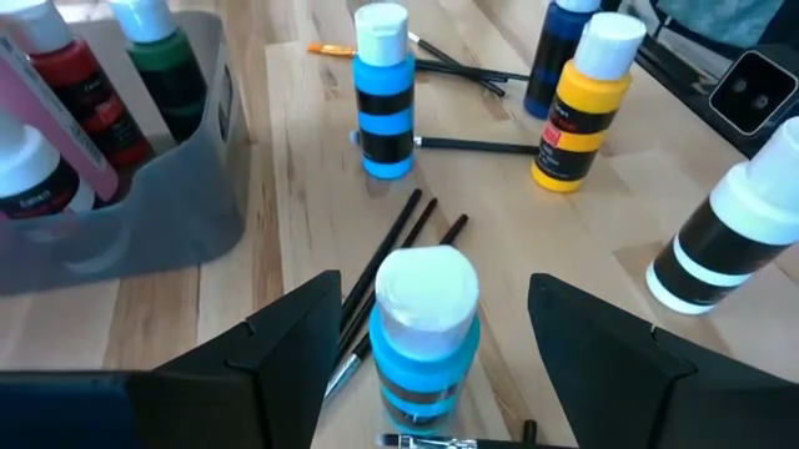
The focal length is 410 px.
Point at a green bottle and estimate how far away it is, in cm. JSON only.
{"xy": [159, 48], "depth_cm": 22.1}
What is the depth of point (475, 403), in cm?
17.6
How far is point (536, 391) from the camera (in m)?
0.178
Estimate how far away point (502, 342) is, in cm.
19.3
